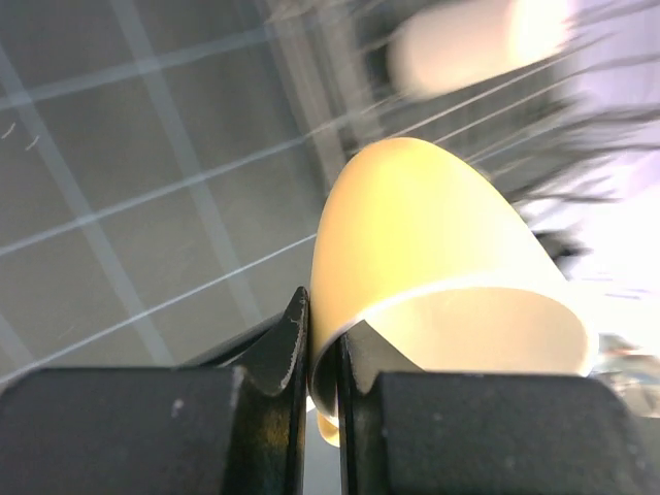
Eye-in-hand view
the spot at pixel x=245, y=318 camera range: 0.47 meters
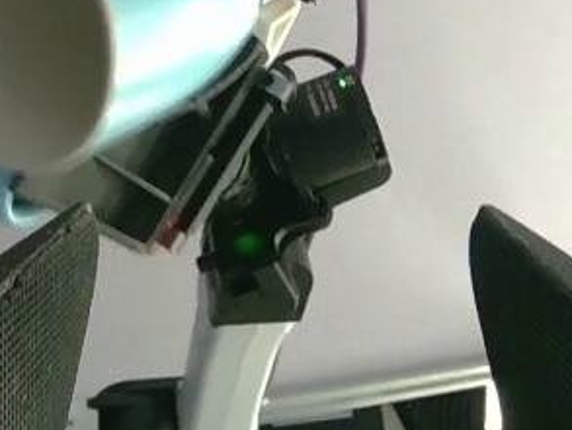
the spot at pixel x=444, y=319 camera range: 0.99 meters
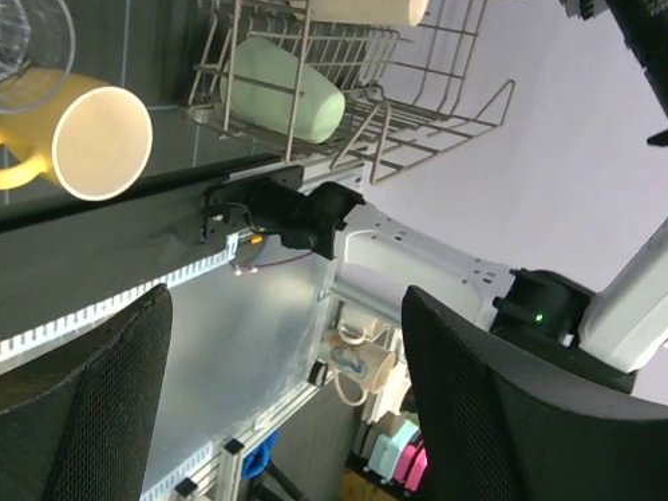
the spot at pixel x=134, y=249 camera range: 0.54 meters
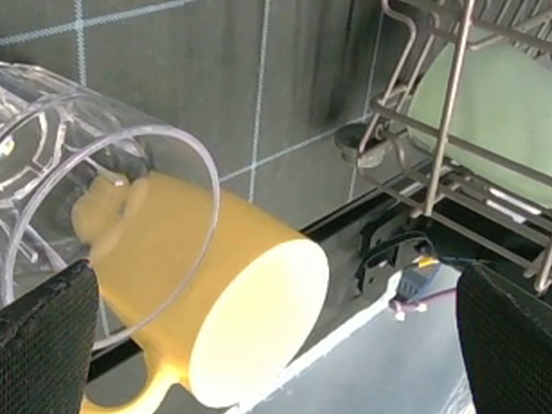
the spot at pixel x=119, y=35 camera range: 0.30 meters
